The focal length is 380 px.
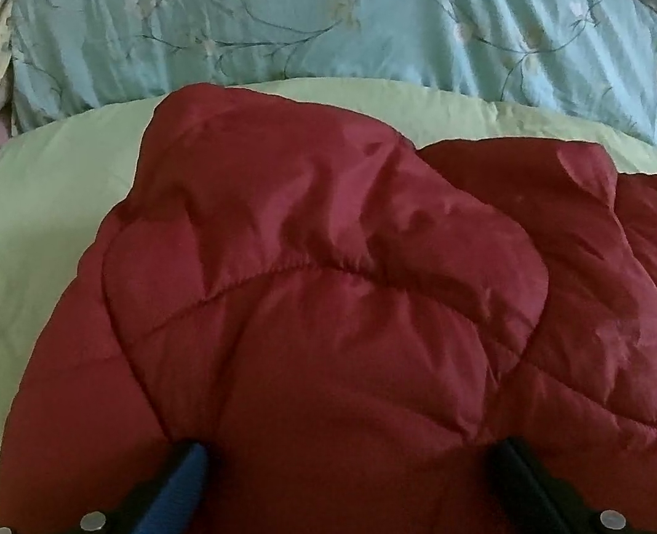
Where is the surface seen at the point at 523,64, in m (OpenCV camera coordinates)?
(0.311, -0.351, 0.512)

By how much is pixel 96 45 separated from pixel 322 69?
0.38m

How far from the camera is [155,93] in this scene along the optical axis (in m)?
0.54

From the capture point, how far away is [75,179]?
0.41 m

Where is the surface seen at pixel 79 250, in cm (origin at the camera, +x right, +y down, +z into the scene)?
(-24.9, -2.7, 32.5)

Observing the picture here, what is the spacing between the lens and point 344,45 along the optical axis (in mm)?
508

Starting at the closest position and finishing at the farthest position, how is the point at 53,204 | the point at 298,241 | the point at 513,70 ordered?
the point at 298,241 → the point at 53,204 → the point at 513,70

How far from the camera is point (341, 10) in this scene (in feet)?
1.54

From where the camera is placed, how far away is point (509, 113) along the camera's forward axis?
540mm

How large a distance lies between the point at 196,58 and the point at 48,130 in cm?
29.5

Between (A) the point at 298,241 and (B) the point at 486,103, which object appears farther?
(B) the point at 486,103

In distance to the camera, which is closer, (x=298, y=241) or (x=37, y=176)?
(x=298, y=241)

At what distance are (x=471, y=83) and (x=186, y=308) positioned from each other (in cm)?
59.3

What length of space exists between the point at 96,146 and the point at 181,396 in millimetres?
497

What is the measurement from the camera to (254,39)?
49.9 cm

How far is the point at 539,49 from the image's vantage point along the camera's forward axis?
1.611 feet

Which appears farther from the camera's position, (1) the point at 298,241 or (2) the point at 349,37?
(2) the point at 349,37

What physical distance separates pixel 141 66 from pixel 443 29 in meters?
0.47

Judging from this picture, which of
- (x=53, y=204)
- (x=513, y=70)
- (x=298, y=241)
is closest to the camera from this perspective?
(x=298, y=241)

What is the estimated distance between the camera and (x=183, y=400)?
0.12 metres

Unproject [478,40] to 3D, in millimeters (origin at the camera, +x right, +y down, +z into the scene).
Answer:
(225, -369, 496)

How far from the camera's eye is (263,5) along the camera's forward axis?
1.500 ft

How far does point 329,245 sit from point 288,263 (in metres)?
0.02
